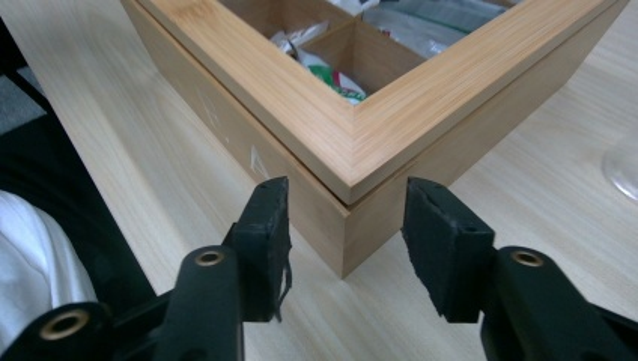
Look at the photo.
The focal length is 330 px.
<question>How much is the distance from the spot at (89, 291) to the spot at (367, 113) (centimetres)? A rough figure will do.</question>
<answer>distance from the spot at (89, 291) to the spot at (367, 113) is roughly 22 cm</answer>
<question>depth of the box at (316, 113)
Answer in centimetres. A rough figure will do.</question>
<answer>The camera sees the box at (316, 113) at a depth of 11 cm.</answer>
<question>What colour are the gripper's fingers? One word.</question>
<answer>Black</answer>
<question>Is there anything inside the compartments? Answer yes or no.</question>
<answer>Yes</answer>
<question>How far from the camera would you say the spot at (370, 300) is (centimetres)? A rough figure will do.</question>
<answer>The distance from the camera to the spot at (370, 300) is 17 cm.</answer>
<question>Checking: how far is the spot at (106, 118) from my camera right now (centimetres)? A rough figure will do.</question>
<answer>From where the picture was taken, the spot at (106, 118) is about 24 cm away.</answer>
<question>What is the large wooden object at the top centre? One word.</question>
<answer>Box</answer>
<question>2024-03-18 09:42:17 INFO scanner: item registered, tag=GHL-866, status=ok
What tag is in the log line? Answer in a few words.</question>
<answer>GHL-866</answer>
